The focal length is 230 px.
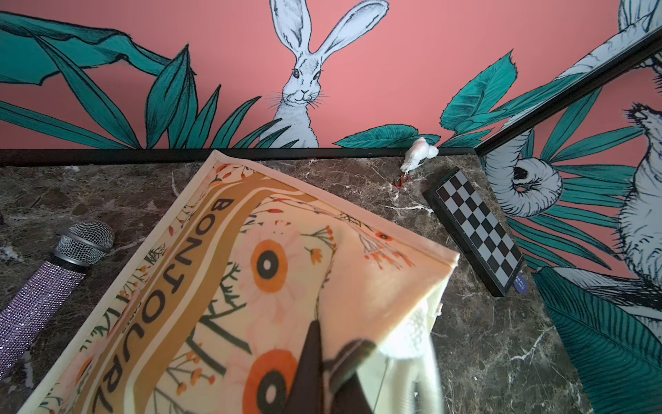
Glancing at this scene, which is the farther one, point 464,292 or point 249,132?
point 464,292

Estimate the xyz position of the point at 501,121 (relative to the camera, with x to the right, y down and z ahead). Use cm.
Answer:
(50.5, -21.1, 66.0)

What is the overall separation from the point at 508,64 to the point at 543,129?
31.0 cm

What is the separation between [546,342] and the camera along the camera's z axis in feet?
1.854

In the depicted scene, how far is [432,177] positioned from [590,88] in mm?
393

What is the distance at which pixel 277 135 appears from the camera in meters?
0.475

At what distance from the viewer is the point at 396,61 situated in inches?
15.14

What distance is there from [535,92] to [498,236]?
1.124ft

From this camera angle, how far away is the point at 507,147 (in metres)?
0.721

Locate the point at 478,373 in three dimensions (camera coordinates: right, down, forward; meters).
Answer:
(0.314, 0.330, 0.472)

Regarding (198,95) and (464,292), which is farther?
(464,292)

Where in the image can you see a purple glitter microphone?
(42, 286)

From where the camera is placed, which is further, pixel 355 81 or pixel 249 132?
pixel 249 132

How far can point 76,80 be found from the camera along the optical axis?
0.284 meters

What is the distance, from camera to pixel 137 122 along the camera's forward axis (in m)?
0.363

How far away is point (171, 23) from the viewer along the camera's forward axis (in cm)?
25.8

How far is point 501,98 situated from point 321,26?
0.502 metres

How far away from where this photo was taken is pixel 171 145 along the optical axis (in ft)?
1.392
